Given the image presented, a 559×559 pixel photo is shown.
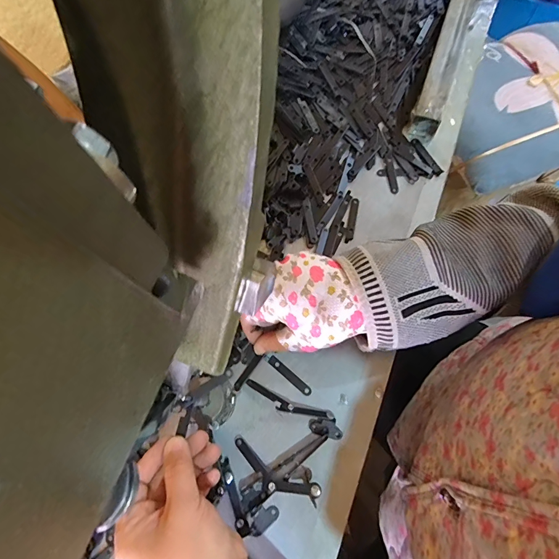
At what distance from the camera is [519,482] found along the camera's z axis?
21.8 centimetres

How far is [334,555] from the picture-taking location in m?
0.310

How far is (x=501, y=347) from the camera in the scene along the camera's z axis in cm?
28.8

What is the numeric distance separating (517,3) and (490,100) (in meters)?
0.981

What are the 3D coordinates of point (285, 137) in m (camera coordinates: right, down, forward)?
(0.007, -0.164, 0.432)

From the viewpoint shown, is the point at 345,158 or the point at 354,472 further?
the point at 345,158

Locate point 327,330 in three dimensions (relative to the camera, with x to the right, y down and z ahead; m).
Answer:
(0.038, 0.040, 0.296)

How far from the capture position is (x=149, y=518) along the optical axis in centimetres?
25.5

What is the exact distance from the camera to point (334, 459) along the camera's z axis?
331 mm

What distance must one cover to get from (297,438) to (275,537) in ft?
0.262

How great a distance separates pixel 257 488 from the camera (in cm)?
32.5

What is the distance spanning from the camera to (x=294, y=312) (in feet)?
0.953

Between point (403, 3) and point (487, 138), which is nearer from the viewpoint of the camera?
point (403, 3)

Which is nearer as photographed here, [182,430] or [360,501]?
[182,430]

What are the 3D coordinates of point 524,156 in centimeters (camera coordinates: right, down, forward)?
(47.6, -23.9, 72.7)

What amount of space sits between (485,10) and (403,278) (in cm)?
44.8

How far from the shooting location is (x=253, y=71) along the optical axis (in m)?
0.108

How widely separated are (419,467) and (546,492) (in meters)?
0.115

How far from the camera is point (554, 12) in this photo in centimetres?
133.5

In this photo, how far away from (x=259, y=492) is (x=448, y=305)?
226 mm

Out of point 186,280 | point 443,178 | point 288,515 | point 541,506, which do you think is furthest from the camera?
point 443,178

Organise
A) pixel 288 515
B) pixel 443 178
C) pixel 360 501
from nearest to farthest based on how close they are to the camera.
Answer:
1. pixel 288 515
2. pixel 443 178
3. pixel 360 501

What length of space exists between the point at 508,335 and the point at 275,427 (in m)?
0.213
